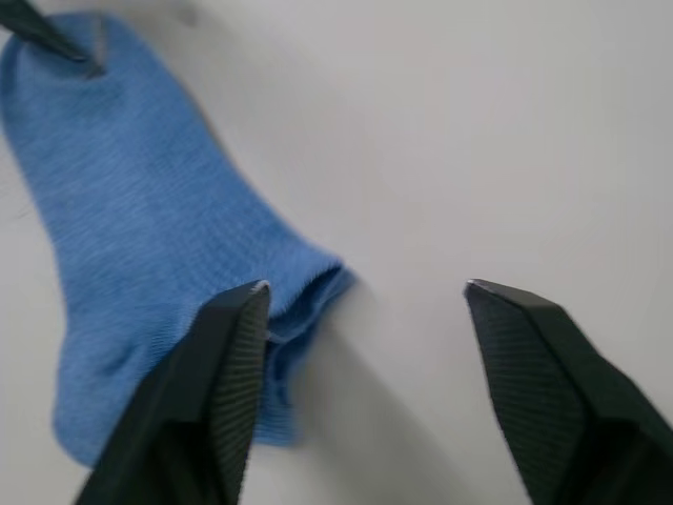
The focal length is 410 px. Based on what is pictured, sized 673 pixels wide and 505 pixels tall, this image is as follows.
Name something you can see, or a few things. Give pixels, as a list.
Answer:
- cuff [305, 295]

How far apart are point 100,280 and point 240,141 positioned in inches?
3.00

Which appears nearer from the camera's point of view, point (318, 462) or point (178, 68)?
point (318, 462)

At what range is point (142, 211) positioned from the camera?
15.7cm

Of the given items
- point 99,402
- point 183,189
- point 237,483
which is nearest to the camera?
point 237,483

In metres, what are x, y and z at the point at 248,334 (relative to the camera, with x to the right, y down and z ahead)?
(-0.017, 0.016, 0.079)

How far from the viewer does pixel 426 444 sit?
120 millimetres

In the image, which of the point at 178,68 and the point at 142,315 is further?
the point at 178,68

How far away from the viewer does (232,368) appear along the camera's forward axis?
2.72 inches

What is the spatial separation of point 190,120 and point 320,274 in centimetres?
9.4

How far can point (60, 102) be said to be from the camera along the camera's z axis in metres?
0.183

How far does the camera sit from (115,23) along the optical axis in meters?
0.194

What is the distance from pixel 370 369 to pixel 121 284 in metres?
0.090

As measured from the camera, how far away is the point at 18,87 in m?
0.187

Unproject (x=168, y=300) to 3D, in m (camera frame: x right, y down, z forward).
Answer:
(-0.055, 0.016, 0.137)

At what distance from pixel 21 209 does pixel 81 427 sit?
116 millimetres

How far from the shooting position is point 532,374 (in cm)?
7.2

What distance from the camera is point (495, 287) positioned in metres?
0.091
